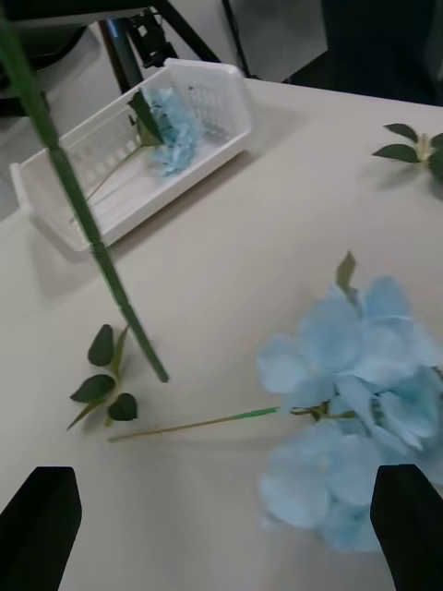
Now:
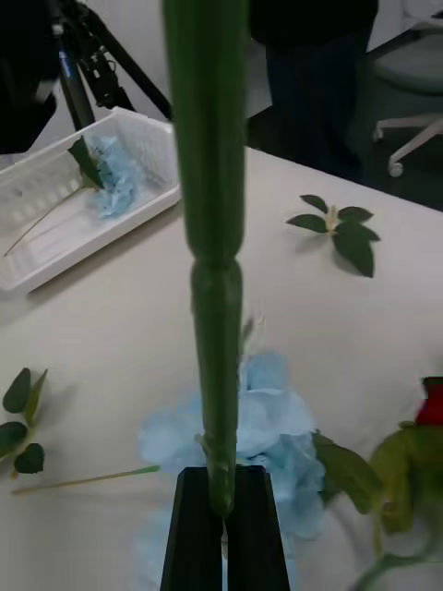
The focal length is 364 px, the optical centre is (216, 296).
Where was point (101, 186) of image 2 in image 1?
[162, 142]
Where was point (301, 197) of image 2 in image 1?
[386, 126]
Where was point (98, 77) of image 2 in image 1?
[145, 33]
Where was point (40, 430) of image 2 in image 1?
[127, 382]
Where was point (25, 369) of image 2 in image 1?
[105, 326]
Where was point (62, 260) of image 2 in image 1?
[130, 218]
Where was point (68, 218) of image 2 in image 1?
[129, 180]
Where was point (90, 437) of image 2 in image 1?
[180, 386]
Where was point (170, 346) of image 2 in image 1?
[253, 294]
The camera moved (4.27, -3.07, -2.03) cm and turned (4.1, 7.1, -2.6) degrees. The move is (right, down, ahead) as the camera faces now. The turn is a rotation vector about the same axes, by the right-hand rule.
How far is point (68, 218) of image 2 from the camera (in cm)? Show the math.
Same point in image 1: (129, 180)
Lens distortion: small
Corrected for the turn = (129, 180) rotated by (-4.1, -7.1, 2.6) degrees = (87, 200)
Shift in x = 87 - 68 = 19 px
Pixels from centre = 87 - 216 = -129 px
Depth = (focal length · move right - pixels from centre · move ahead) / shift = (364 · 4.27 - (-129) · (-2.03)) / 19 = (1554.28 - 261.87) / 19 = 1292.41 / 19 = 68.0 cm
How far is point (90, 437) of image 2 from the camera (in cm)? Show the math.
Same point in image 1: (180, 386)
Lens distortion: small
Corrected for the turn = (180, 386) rotated by (-4.1, -7.1, 2.6) degrees = (128, 414)
Shift in x = 128 - 90 = 38 px
Pixels from centre = 128 - 216 = -88 px
Depth = (focal length · move right - pixels from centre · move ahead) / shift = (364 · 4.27 - (-88) · (-2.03)) / 38 = (1554.28 - 178.64) / 38 = 1375.64 / 38 = 36.2 cm
